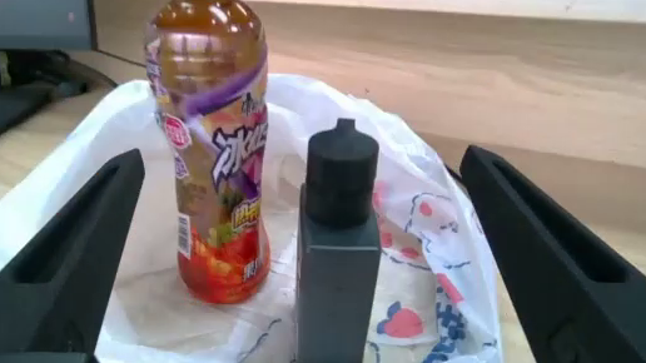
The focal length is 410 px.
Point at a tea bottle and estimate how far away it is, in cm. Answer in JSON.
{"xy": [212, 140], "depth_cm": 21.7}
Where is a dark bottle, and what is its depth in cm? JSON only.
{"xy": [333, 265], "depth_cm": 18.6}
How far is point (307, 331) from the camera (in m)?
0.209
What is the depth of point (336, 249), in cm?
18.2
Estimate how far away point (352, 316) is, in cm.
20.0
